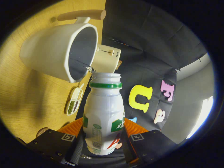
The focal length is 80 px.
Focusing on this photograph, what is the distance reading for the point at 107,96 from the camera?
3.24 inches

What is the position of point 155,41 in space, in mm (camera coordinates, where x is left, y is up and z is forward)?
(-574, 624, 704)

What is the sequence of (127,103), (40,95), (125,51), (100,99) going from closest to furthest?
(100,99) → (40,95) → (127,103) → (125,51)

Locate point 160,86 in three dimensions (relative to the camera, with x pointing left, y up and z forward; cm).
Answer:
(-65.6, -2.5, 87.4)

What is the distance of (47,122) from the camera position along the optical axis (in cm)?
17.6

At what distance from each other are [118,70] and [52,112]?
2.305 feet

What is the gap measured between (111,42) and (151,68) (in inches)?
25.68

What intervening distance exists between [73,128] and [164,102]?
1115 millimetres

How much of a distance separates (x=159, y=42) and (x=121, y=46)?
0.525m

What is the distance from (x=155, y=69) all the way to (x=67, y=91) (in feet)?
3.412

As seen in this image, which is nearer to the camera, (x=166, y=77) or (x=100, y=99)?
(x=100, y=99)

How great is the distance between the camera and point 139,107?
0.747 m

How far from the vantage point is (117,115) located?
0.083 meters

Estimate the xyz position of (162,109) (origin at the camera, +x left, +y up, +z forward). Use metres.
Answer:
(-0.692, -0.384, 0.812)

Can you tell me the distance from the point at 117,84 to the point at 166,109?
46.24 inches

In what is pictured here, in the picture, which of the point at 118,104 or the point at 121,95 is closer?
the point at 118,104

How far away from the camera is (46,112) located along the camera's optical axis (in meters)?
0.170

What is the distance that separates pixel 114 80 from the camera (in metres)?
0.087

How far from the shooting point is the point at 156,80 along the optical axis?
871 millimetres

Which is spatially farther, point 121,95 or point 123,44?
point 123,44

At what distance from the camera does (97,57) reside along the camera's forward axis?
0.352 metres

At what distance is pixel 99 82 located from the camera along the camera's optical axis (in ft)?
0.273

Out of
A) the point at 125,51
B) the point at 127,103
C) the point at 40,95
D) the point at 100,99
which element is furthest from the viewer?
the point at 125,51
